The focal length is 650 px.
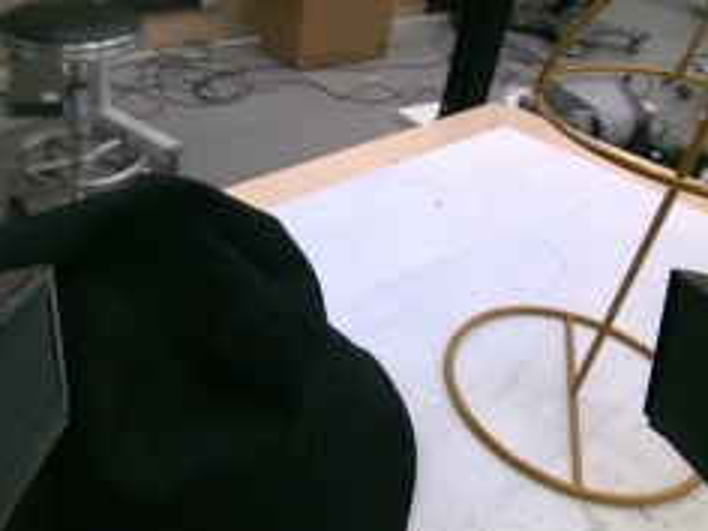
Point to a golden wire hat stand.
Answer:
[688,190]

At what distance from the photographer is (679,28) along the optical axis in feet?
12.90

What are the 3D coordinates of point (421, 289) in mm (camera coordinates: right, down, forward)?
(48, 17, 480)

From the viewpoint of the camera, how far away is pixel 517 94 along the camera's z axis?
2.62m

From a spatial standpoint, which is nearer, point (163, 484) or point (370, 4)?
point (163, 484)

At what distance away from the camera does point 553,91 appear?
219.6 centimetres

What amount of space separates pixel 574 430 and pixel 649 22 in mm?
4151

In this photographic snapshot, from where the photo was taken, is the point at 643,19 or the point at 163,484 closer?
the point at 163,484

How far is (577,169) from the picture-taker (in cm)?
69.0

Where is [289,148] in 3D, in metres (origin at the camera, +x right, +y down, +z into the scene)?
(-0.208, -0.372, 2.063)

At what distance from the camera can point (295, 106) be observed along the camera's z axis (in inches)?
92.91

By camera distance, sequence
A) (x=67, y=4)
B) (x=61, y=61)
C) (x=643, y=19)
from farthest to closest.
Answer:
(x=643, y=19), (x=67, y=4), (x=61, y=61)

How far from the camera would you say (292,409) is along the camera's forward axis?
229 millimetres

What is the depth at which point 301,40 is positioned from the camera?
2.62 m

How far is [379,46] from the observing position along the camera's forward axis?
9.561ft

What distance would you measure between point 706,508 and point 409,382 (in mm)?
167

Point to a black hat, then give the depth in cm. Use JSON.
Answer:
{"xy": [208, 400], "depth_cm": 22.2}

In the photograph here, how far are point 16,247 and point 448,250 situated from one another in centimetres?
38.2

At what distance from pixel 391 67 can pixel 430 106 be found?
0.45m
